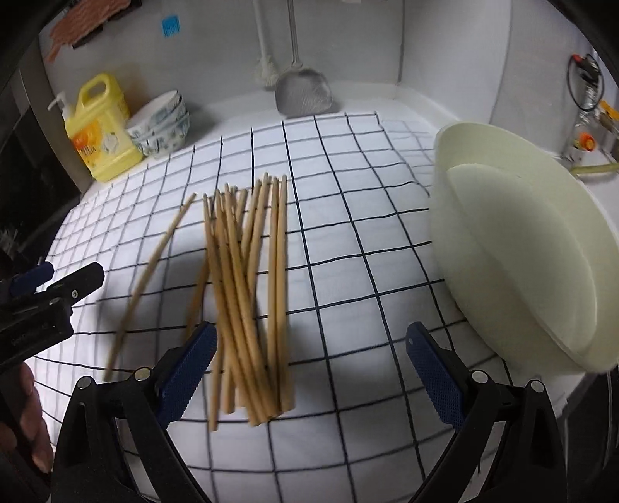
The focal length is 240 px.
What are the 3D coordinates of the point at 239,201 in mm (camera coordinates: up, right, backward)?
(67, -77, -242)

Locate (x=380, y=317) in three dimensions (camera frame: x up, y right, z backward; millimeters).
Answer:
(-40, 52, -169)

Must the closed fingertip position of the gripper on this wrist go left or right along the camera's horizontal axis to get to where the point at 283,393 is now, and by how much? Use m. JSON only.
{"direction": "left", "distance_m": 0.019}

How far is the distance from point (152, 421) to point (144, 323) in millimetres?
174

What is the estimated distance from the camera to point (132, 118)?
284 millimetres

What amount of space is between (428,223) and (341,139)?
173 mm

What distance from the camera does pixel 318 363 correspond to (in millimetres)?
155

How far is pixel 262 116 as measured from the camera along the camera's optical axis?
380 millimetres

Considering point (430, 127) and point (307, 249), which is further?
point (430, 127)

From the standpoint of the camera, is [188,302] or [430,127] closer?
[188,302]

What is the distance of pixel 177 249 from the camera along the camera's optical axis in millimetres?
220

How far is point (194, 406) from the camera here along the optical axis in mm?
138

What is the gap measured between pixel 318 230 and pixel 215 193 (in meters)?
0.138

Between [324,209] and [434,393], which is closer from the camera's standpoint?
[434,393]

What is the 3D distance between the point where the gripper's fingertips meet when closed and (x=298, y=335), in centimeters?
4.2

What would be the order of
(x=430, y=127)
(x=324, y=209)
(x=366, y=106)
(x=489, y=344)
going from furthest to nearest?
(x=366, y=106) → (x=430, y=127) → (x=324, y=209) → (x=489, y=344)

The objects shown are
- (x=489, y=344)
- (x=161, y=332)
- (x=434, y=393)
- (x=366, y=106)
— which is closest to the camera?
(x=434, y=393)

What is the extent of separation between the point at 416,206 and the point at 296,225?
123mm

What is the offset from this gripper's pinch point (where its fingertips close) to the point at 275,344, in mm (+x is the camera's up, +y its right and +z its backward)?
(-21, -26, -33)

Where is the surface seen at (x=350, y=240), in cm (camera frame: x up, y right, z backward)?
(2.0, 3.6, -20.8)

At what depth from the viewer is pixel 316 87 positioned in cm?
31.0

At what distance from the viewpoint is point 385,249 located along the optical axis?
0.200 m

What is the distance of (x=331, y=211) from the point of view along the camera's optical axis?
0.229 metres

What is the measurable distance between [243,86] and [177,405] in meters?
0.492

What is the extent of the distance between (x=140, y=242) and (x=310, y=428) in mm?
265

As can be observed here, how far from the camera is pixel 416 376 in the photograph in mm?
141

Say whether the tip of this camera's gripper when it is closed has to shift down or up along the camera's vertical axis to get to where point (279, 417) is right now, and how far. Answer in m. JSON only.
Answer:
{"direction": "down", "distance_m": 0.067}
